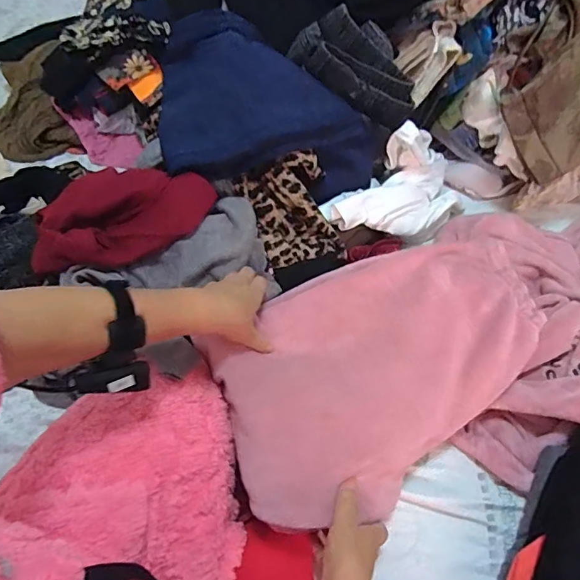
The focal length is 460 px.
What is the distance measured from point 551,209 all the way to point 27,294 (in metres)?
0.83

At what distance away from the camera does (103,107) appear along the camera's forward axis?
883mm

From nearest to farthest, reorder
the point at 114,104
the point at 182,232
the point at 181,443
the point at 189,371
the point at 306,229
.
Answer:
the point at 181,443 → the point at 189,371 → the point at 182,232 → the point at 306,229 → the point at 114,104

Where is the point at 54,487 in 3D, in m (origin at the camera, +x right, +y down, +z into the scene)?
(-0.233, 0.195, 0.454)

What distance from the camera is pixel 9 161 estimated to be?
892mm

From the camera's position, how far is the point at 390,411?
54.4 centimetres

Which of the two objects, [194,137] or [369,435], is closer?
[369,435]

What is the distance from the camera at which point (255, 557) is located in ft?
1.76

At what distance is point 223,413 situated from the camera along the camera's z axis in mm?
552

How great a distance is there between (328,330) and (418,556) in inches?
11.39

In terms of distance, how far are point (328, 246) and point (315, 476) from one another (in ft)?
1.06

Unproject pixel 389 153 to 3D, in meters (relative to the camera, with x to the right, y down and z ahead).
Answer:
(0.158, -0.218, 0.737)

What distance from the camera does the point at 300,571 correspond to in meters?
0.52

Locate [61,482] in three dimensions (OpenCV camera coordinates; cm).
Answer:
(-22.7, 19.2, 45.7)

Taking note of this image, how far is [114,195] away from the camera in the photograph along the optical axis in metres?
0.62

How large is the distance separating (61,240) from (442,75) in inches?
24.29

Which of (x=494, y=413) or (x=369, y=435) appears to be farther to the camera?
(x=494, y=413)

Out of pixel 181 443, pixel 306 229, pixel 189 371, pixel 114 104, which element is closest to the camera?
pixel 181 443

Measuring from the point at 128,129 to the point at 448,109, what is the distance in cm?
60.2

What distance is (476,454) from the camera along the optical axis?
1.926ft

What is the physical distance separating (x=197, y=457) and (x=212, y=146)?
40.6cm

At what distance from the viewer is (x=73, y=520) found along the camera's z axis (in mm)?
430

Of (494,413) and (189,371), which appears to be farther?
(494,413)
